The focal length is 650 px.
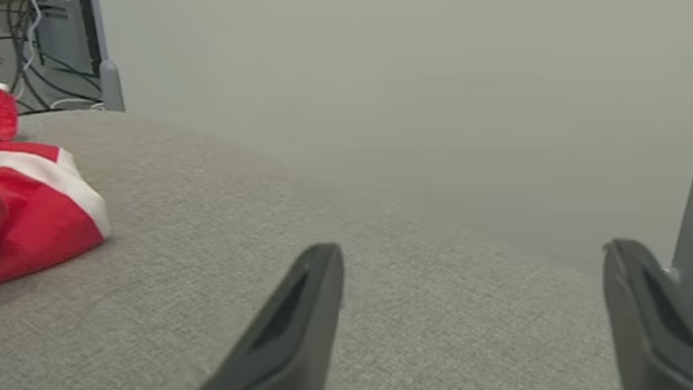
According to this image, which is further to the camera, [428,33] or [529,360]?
[428,33]

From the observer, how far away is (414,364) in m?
0.26

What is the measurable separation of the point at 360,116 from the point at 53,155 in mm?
450

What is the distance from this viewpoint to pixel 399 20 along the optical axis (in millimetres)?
711

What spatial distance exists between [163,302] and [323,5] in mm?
557

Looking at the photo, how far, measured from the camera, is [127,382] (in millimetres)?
256

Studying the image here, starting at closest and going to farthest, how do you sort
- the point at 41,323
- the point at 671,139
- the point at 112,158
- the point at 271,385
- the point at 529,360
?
the point at 271,385 < the point at 529,360 < the point at 41,323 < the point at 112,158 < the point at 671,139

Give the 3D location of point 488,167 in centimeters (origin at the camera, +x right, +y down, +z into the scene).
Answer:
(15.3, -3.0, 68.8)

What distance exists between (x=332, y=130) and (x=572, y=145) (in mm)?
339

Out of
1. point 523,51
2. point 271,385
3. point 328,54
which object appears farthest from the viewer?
point 328,54

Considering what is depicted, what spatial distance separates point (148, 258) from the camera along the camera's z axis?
0.34 metres

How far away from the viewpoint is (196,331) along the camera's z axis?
0.28m

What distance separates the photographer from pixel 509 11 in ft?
1.99

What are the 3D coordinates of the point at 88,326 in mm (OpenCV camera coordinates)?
(-104, 54, 288)

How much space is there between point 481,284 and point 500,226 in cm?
38.9

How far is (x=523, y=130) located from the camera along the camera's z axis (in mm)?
642

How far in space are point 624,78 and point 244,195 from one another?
34.8 centimetres

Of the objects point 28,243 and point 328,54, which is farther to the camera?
point 328,54

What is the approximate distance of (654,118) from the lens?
540 millimetres

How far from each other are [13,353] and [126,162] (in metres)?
0.21

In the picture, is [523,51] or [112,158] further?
[523,51]

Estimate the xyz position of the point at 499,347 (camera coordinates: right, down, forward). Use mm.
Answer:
(65, 66, 273)

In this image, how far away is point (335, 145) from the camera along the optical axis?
855 mm
